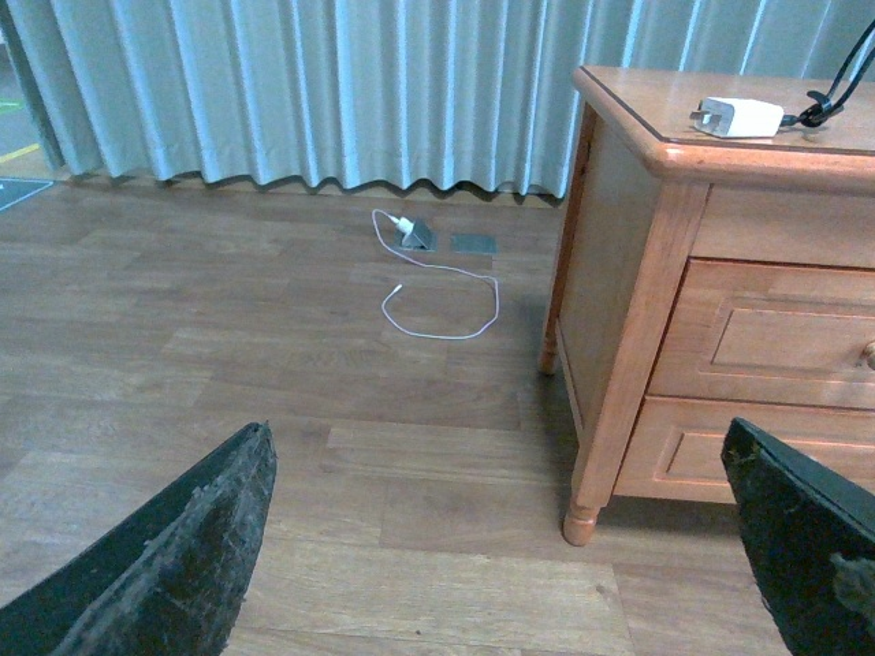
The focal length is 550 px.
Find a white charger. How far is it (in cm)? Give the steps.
Position in the image: (721, 116)
Opposite edges: (737, 99), (737, 137)
Size in pixels = 137 - 99 = 38 px
Real size ≈ 2.6 cm
Depth = focal length · real size / size in pixels = 550 · 2.6 / 38 = 37.6 cm
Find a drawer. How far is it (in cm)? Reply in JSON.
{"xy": [760, 334], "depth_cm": 48.2}
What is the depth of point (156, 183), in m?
1.74
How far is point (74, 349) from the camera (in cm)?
100.9
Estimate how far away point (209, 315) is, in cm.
111.7
